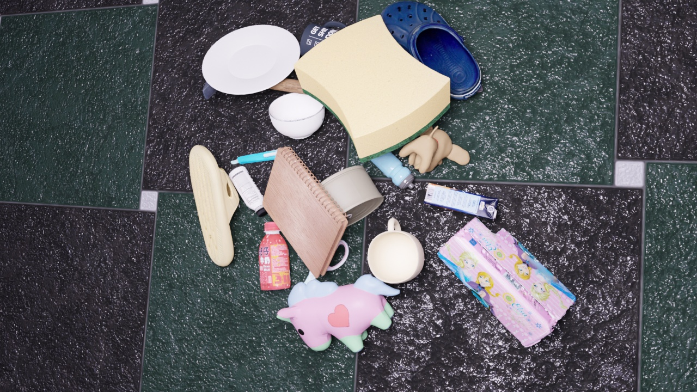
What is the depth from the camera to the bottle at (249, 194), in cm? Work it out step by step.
Edges: (234, 168), (263, 215)
Real size across the line of sight ≈ 11.9 cm
Size in the image = √((263 - 234)² + (215 - 168)²) = 55 px
Focal length ≈ 500 px
Distance = focal length × real size / size in the image = 500 × 11.9 / 55 = 108.2 cm
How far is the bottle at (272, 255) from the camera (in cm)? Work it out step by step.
Edges: (272, 221), (275, 290)
Real size across the line of sight ≈ 14.1 cm
Size in the image = √((275 - 272)² + (290 - 221)²) = 69 px
Distance = focal length × real size / size in the image = 500 × 14.1 / 69 = 102.2 cm
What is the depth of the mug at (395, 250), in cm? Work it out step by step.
Edges: (373, 238), (418, 275)
Real size across the line of sight ≈ 10.8 cm
Size in the image = √((418 - 373)² + (275 - 238)²) = 58 px
Distance = focal length × real size / size in the image = 500 × 10.8 / 58 = 93.1 cm
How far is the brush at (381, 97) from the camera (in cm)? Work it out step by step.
Edges: (334, 33), (418, 135)
Real size across the line of sight ≈ 24.2 cm
Size in the image = √((418 - 334)² + (135 - 33)²) = 132 px
Distance = focal length × real size / size in the image = 500 × 24.2 / 132 = 91.7 cm
